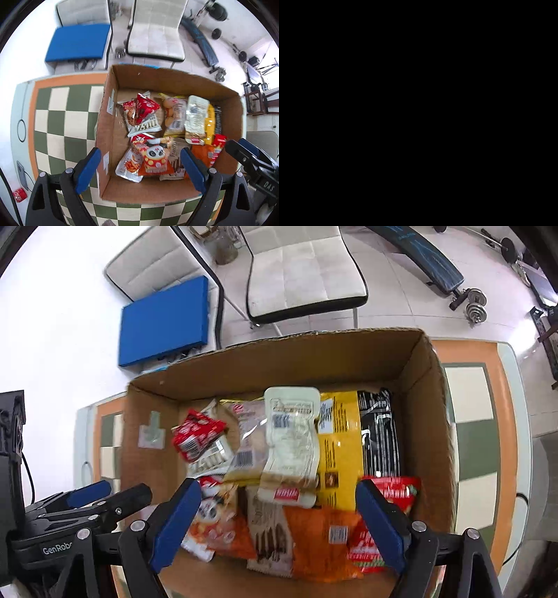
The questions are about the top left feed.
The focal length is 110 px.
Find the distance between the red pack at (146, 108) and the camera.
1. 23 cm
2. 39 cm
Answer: 1
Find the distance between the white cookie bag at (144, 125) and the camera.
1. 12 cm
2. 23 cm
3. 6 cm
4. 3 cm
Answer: 2
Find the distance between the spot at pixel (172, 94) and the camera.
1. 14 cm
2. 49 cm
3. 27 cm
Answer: 3
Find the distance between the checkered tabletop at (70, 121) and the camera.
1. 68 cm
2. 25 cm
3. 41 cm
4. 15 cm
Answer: 2
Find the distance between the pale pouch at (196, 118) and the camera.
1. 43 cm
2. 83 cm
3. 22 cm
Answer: 3
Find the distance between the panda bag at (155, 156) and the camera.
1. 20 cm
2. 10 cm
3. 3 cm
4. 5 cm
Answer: 1
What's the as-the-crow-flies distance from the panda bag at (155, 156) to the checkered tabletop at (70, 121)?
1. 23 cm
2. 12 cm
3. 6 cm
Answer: 1
